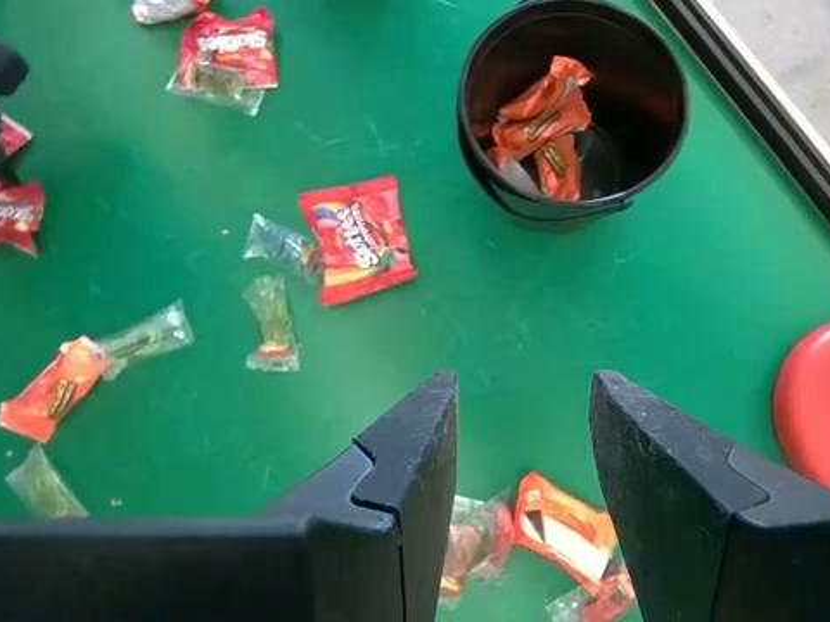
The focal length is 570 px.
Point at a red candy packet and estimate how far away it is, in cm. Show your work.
Location: (351, 213)
Edges: (348, 186), (369, 293)
Span in pixels = sqrt((369 - 348)^2 + (293 - 186)^2) = 109 px
Real span: about 9.1 cm
Distance = focal length * real span / span in pixels = 570 * 9.1 / 109 = 47.6 cm
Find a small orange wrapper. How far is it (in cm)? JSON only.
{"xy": [31, 415], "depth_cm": 41.5}
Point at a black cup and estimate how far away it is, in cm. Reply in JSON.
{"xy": [635, 94], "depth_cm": 40.9}
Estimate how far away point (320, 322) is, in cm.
44.5
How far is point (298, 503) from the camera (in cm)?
6.1
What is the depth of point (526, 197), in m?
0.343
